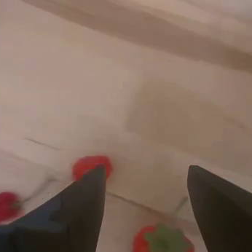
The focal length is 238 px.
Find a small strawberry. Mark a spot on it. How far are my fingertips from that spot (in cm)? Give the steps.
Where the fingertips would meet: at (151, 172), depth ≈ 10.9 cm
Small strawberry: at (162, 244), depth ≈ 16.4 cm
Forward = object depth - fingertip depth = 16.4 - 10.9 = 5.5 cm
Right of the fingertips ≈ 1.4 cm
Down from the fingertips ≈ 6.0 cm
Distance = √(forward² + right² + down²) = √(5.5² + 1.4² + 6.0²) = 8.3 cm
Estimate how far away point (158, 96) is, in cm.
18.2
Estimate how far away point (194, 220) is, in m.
0.173
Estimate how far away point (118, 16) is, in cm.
18.9
